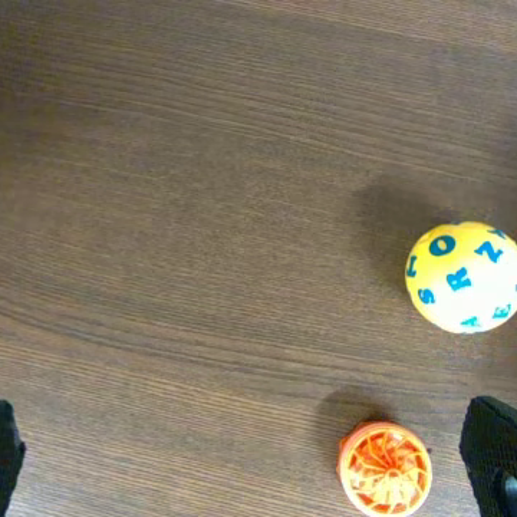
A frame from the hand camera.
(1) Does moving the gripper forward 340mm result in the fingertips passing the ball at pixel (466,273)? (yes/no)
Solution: Yes.
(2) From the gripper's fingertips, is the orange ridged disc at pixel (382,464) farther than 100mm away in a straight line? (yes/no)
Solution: Yes.
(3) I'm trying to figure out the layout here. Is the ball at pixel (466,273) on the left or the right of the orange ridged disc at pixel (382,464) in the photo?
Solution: Right.
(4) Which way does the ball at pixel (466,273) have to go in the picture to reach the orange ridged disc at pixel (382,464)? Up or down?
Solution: Down.
